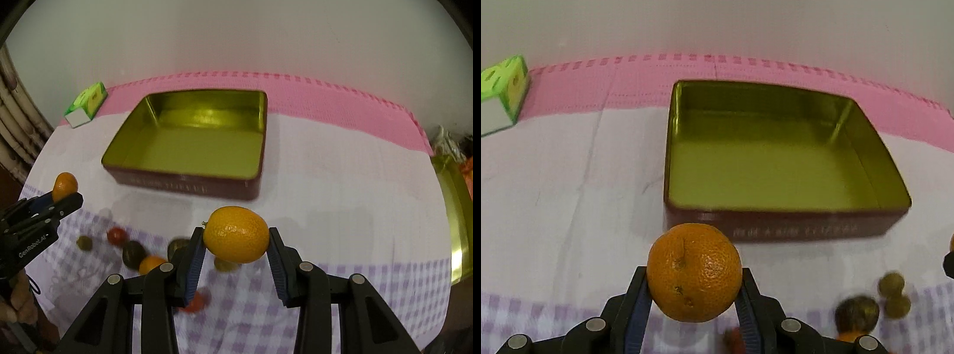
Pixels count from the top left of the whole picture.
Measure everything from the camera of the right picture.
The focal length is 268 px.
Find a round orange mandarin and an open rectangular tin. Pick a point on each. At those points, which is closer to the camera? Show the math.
Round orange mandarin: at (694, 271), depth ~ 9.7 cm
Open rectangular tin: at (782, 221), depth ~ 19.6 cm
Compare the depths: 9.7 < 19.6
Closer: round orange mandarin
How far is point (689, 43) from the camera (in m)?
0.394
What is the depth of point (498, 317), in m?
0.176
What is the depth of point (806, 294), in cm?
20.1
